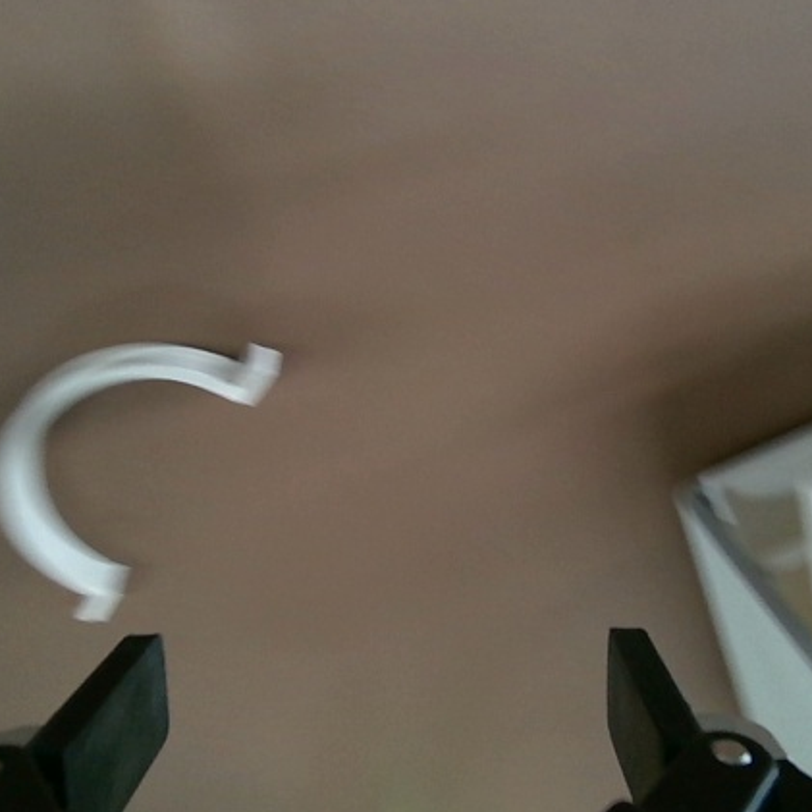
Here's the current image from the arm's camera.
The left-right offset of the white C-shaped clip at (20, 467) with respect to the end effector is 9 in to the left.
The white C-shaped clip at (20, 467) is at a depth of 16 in.
